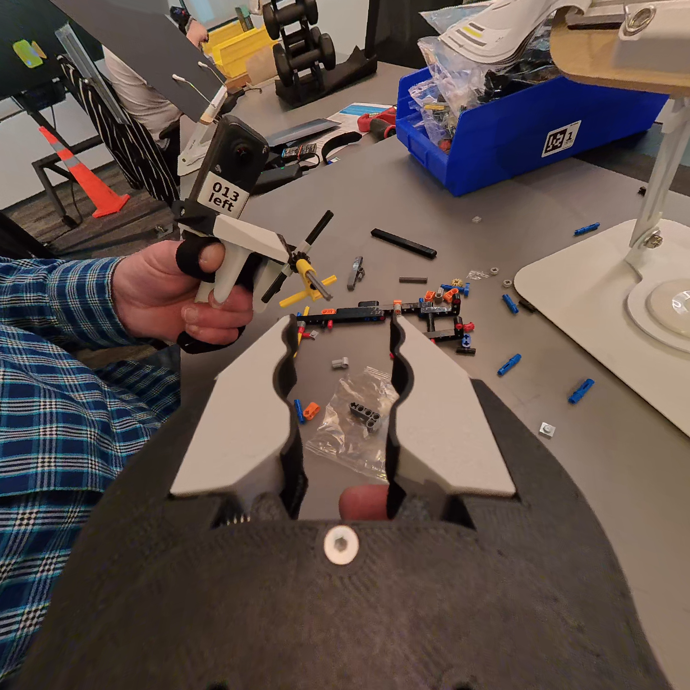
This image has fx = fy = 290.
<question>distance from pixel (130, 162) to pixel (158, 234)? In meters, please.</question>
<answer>Approximately 0.75 m</answer>
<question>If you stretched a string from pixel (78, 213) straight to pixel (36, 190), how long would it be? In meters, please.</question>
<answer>Approximately 1.49 m</answer>
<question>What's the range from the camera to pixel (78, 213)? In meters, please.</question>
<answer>Approximately 3.03 m</answer>
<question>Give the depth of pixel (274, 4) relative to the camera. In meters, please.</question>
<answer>Approximately 0.84 m</answer>
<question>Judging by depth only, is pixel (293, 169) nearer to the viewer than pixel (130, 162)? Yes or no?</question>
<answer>Yes</answer>
